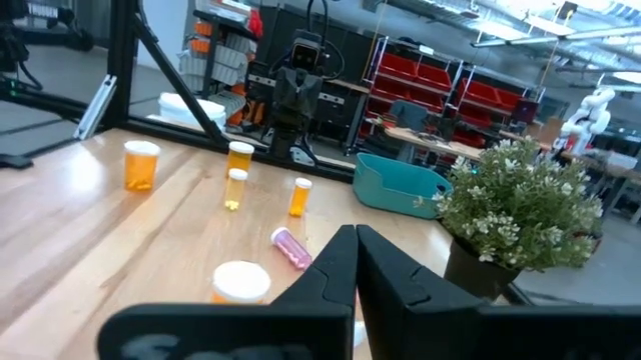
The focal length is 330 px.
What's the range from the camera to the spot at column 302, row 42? Roughly 576 mm.
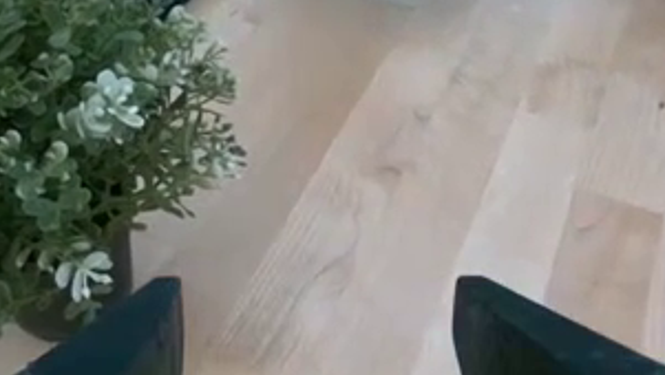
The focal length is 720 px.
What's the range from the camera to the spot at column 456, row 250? Roughly 394 mm.
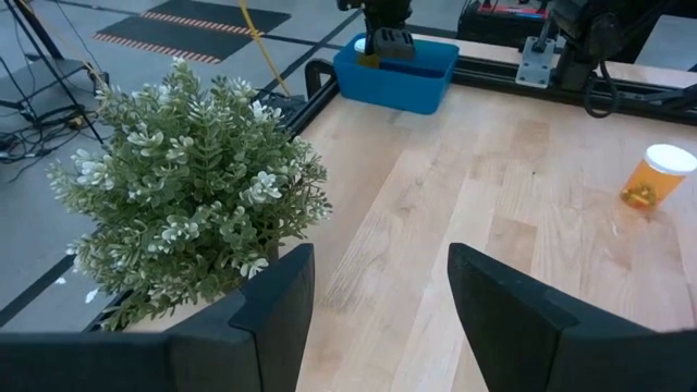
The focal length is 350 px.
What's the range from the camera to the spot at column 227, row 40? Roughly 2785 mm.
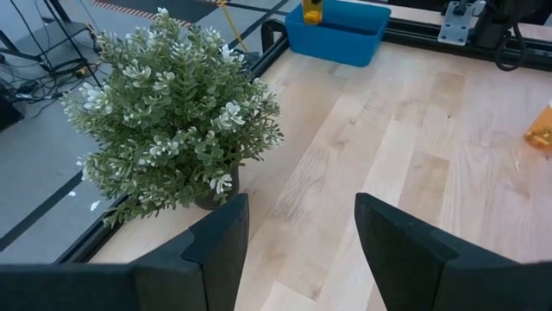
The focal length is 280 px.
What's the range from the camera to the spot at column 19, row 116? Roughly 1875 mm.
